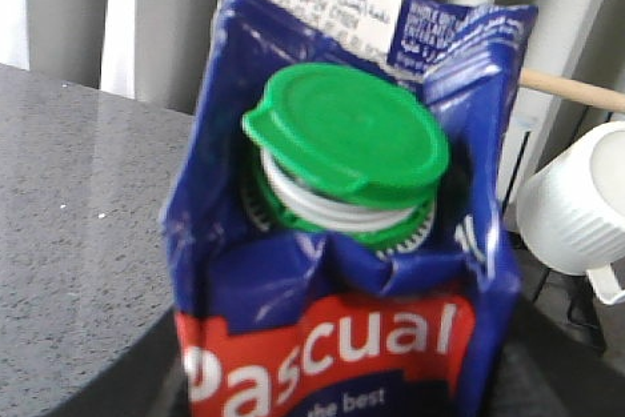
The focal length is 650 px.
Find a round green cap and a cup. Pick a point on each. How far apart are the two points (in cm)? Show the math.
Round green cap: pixel (353, 135), depth ≈ 8.5 cm
Cup: pixel (608, 199), depth ≈ 39.3 cm
Offset across the image ≈ 15.5 cm
Depth offset = 39.3 − 8.5 = 30.8 cm
Straight-line distance = √(offset across the image² + depth offset²) = √(15.5² + 30.8²) = 34.5 cm
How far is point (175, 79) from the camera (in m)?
0.67
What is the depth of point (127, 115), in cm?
63.2
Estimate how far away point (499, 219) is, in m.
0.09
